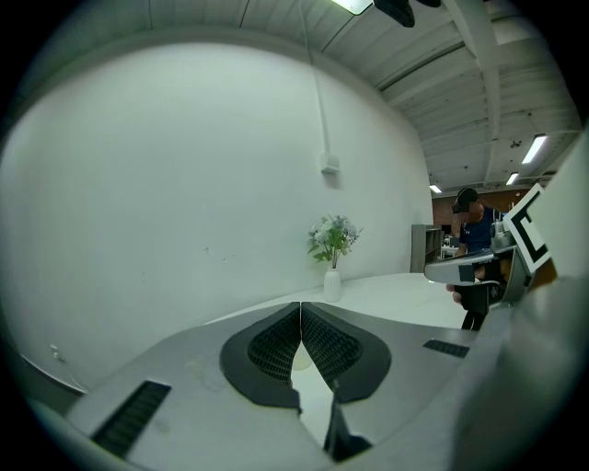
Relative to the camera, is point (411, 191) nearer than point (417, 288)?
no
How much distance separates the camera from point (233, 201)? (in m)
about 0.447 m
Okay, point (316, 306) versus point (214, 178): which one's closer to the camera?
point (316, 306)
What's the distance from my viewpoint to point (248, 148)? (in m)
about 0.460 m
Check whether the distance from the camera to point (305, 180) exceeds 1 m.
no
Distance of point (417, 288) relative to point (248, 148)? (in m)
about 0.893 m
